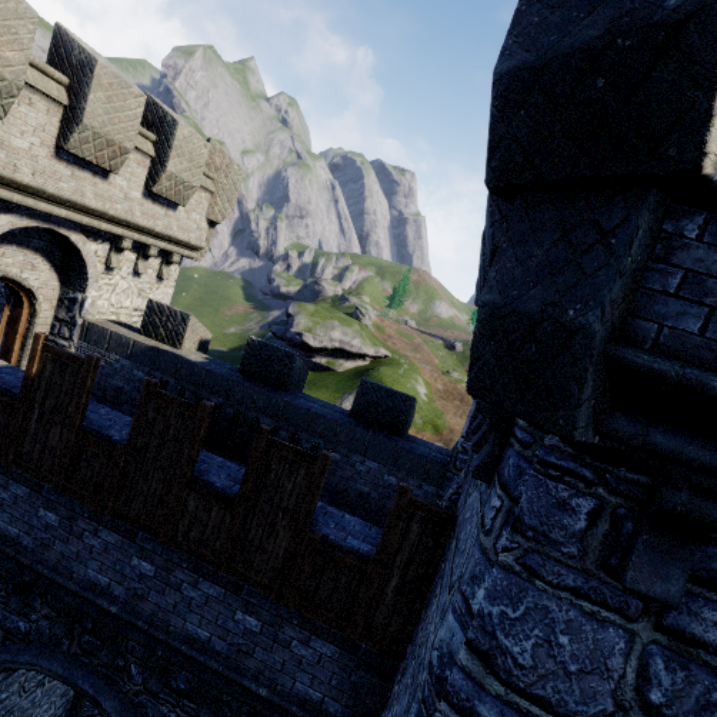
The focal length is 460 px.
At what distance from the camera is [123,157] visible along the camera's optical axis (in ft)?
33.4

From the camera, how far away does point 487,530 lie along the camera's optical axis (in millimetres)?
3450

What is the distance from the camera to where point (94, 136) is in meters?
9.32

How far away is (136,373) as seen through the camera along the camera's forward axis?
1128 cm

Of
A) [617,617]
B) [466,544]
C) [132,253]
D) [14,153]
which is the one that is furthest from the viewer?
[132,253]

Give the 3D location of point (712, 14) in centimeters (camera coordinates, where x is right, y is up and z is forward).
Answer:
(147, 142, 189)

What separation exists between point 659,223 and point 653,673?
2.79m

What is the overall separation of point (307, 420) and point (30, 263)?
7.44 m

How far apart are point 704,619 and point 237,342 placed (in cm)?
7163

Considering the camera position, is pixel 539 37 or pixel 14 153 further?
pixel 14 153

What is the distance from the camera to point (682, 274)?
2368mm

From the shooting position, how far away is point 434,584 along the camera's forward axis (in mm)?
5414

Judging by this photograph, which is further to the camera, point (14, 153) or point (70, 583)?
point (14, 153)

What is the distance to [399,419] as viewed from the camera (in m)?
10.4

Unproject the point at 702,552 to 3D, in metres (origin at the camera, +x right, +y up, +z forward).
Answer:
(2.14, -1.20, 2.81)

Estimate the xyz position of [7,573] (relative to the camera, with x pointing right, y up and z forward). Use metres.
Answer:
(-6.02, -3.70, 7.89)

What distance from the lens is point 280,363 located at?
36.2ft

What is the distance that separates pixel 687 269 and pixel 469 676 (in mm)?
3028

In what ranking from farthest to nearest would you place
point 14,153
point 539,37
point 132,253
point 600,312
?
1. point 132,253
2. point 14,153
3. point 539,37
4. point 600,312

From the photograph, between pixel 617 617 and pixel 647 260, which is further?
pixel 617 617

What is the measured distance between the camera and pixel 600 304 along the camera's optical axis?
2347 mm

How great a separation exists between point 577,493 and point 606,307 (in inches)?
51.9

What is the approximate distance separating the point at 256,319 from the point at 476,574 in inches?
3083
